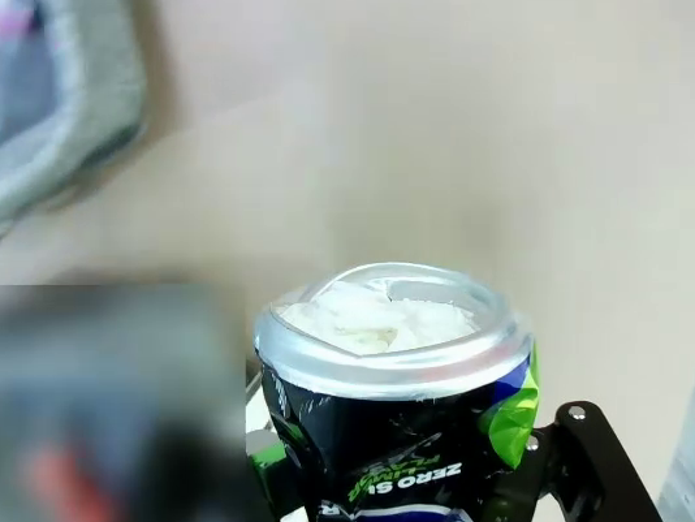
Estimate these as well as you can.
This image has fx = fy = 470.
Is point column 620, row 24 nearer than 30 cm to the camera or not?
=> Yes.
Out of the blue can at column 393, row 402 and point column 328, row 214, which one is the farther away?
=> Point column 328, row 214 is further away.
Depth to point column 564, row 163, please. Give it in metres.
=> 0.231 m, roughly.
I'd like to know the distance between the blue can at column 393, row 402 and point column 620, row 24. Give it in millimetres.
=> Looks like 233 mm.
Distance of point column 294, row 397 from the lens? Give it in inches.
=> It's about 3.7 in away.
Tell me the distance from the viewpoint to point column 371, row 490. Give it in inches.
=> It's 3.7 in away.
